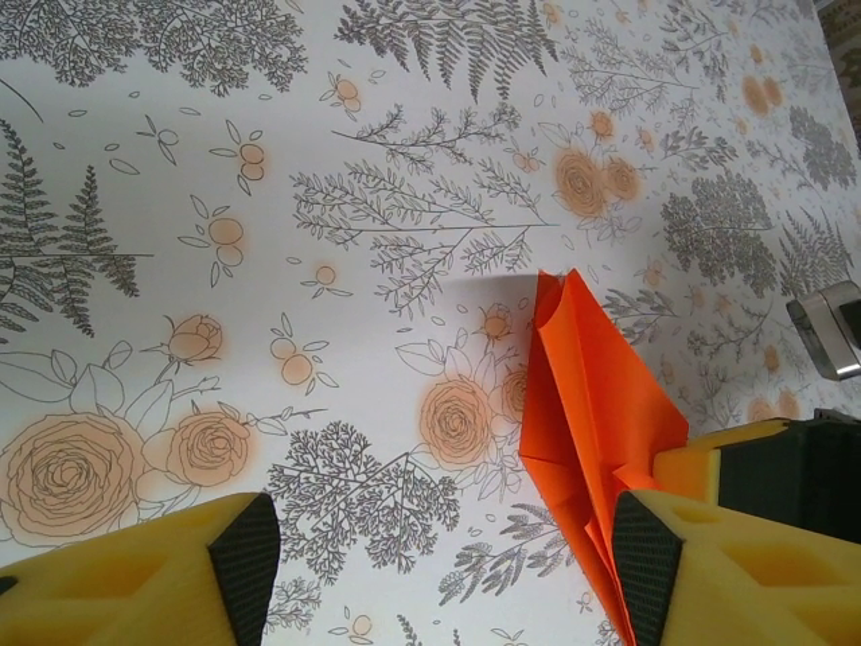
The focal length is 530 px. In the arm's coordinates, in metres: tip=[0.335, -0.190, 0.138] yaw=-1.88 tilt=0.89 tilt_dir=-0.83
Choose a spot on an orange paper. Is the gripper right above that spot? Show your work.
Orange paper: at (599, 417)
Where the gripper would land: (272, 497)
Gap right in the picture: about 0.154 m
Gap up in the picture: about 0.034 m
Picture right, in the arm's axes = (cos(yaw), sin(yaw)) = (cos(-1.88), sin(-1.88)) = (-0.304, -0.953)
Picture up, in the arm's axes = (-sin(yaw), cos(yaw)) = (0.953, -0.304)
Move = gap right * picture right + gap up * picture up = 0.154 * (-0.304, -0.953) + 0.034 * (0.953, -0.304) = (-0.014, -0.157) m
New position = tip + move = (0.335, -0.190) + (-0.014, -0.157) = (0.321, -0.347) m
Length of the move = sqrt((-0.014)^2 + (-0.157)^2) = 0.158 m
Lined up (within 0.02 m)? 0.158 >= 0.02, so no
